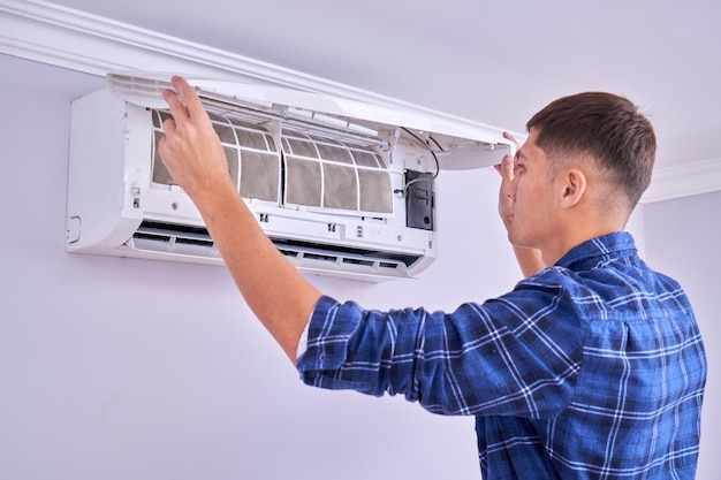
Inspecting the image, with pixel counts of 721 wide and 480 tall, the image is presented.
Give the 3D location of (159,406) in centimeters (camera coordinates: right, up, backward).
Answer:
(-40, -34, -158)

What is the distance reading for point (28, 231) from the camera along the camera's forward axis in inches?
57.7

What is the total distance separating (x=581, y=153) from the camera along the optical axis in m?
1.03

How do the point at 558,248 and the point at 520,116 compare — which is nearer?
the point at 558,248

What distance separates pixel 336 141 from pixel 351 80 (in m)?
0.31

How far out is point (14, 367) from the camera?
1.42 metres

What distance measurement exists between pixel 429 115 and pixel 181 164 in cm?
123

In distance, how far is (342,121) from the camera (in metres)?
1.53

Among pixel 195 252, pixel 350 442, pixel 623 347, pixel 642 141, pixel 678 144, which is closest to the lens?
pixel 623 347

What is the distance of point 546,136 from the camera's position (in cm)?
106

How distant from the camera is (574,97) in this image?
1.06 meters

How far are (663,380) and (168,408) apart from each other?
102 centimetres

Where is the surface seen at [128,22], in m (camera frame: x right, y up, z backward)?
(-0.45, 0.43, -1.54)

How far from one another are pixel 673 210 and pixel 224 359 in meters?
1.87

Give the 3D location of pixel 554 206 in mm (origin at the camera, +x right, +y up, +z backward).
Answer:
(257, 44, -1037)

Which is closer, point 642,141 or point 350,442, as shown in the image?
point 642,141

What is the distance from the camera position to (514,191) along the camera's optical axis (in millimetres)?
1126

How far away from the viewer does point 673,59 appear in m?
1.79

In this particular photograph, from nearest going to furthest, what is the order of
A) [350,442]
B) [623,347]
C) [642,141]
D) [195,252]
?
1. [623,347]
2. [642,141]
3. [195,252]
4. [350,442]

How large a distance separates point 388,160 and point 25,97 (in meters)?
0.73

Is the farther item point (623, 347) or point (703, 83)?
point (703, 83)

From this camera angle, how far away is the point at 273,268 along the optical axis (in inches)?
33.5

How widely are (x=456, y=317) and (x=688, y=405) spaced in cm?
38
